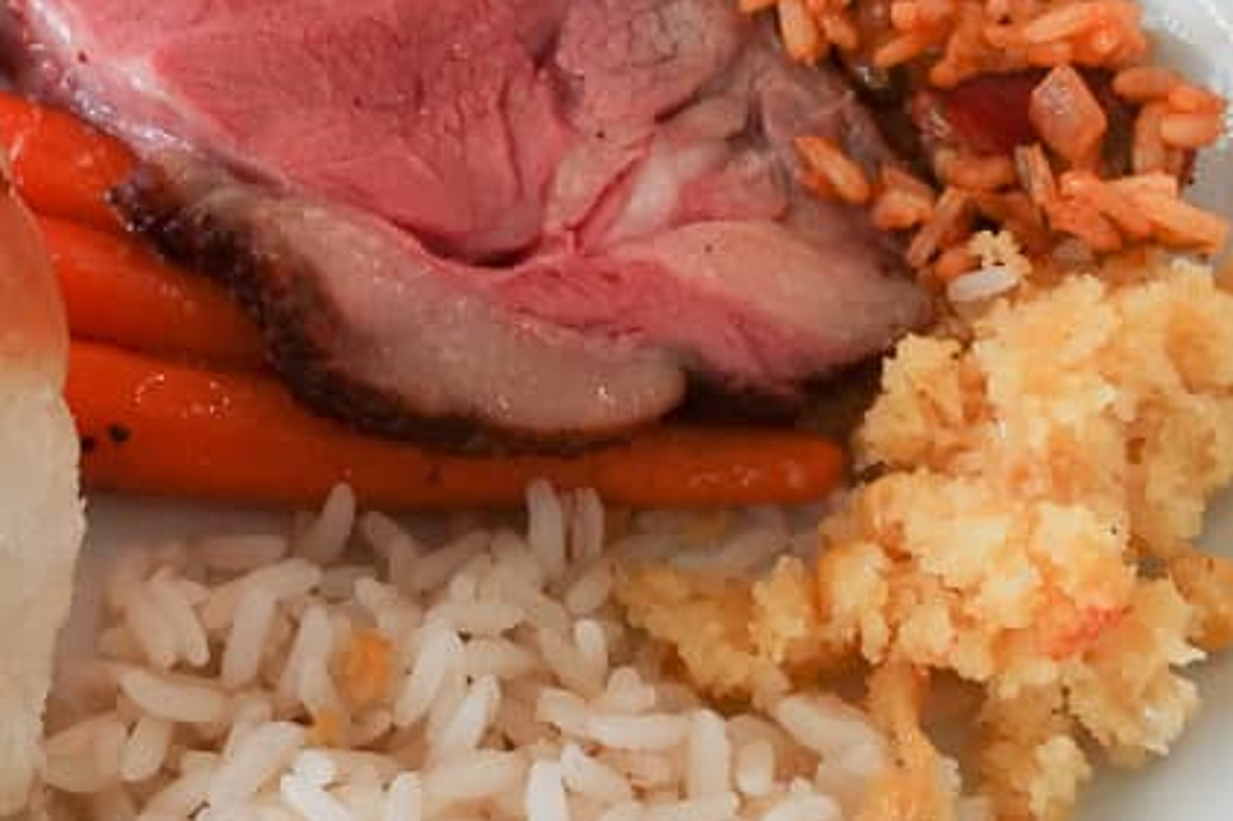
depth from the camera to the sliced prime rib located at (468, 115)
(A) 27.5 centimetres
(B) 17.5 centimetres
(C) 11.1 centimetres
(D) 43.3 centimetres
(A) 27.5 centimetres
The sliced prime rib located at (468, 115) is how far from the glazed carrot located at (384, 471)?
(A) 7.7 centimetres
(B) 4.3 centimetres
(B) 4.3 centimetres
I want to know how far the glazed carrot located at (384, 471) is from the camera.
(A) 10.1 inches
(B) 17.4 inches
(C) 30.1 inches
(A) 10.1 inches
